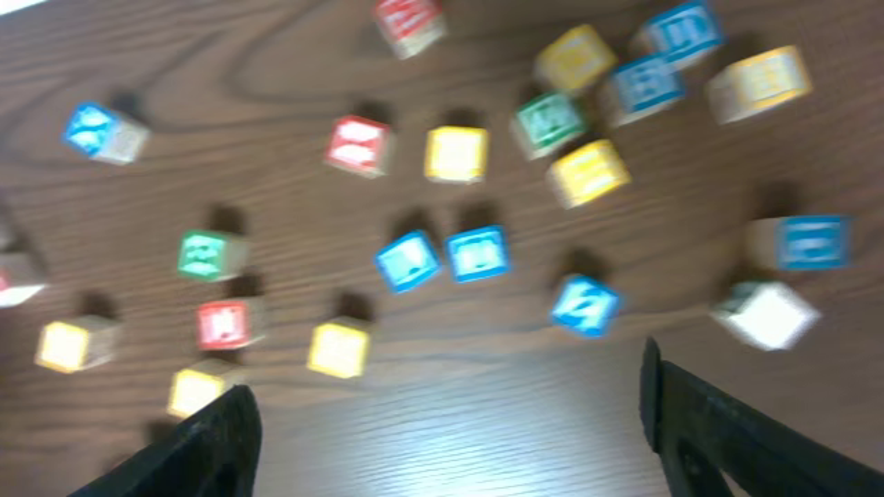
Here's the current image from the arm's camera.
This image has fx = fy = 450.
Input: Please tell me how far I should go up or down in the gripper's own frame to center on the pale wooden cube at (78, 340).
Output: Down 11.8 centimeters.
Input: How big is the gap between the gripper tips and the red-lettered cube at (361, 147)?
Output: 22.5 centimeters.
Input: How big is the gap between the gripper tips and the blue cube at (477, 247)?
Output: 19.2 centimeters.
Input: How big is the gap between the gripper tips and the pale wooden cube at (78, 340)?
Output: 33.5 centimeters.
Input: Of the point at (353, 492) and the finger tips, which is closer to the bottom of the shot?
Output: The point at (353, 492).
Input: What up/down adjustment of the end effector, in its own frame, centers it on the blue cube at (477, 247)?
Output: Down 4.7 centimeters.
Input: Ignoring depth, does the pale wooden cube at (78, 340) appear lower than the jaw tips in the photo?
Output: No.
